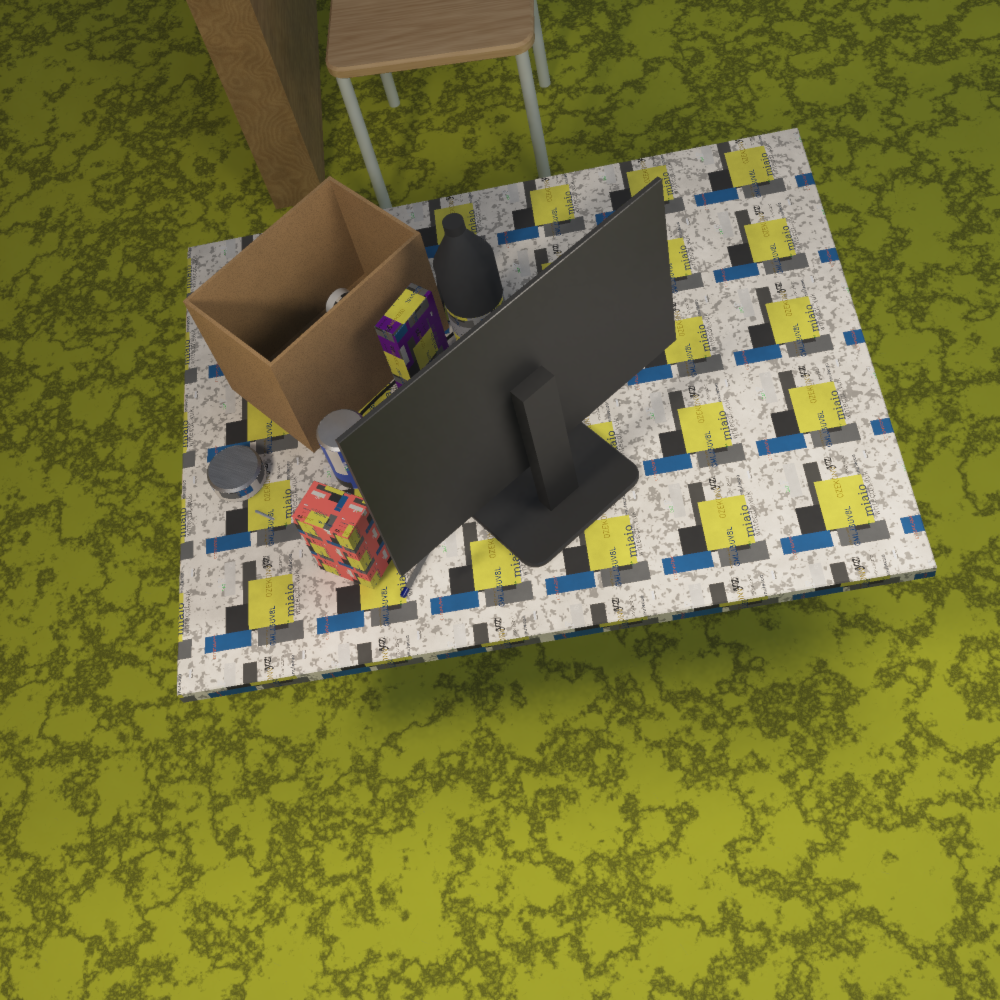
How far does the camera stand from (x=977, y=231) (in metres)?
2.927

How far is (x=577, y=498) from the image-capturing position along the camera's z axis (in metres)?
1.961

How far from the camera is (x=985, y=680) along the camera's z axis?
2.411 m

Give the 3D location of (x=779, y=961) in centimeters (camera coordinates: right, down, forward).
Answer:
(45.4, 74.9, 222.3)

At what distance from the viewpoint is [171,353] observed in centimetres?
312.1

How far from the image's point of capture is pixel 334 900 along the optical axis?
239.7 centimetres

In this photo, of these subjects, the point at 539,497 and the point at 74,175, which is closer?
the point at 539,497

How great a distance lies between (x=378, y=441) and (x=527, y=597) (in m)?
0.398

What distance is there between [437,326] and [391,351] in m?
0.086

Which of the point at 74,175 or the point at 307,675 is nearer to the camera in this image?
the point at 307,675

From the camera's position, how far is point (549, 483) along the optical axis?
6.249ft

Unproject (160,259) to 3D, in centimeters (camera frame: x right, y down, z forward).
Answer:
(-81.3, -57.6, 328.2)

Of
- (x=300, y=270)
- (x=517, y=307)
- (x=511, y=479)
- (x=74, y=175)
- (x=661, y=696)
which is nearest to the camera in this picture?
(x=517, y=307)

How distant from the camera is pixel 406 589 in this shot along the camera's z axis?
6.335 feet

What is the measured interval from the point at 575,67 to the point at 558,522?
1.823 m

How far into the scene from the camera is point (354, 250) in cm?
221.3

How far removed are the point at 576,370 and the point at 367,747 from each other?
1012 millimetres
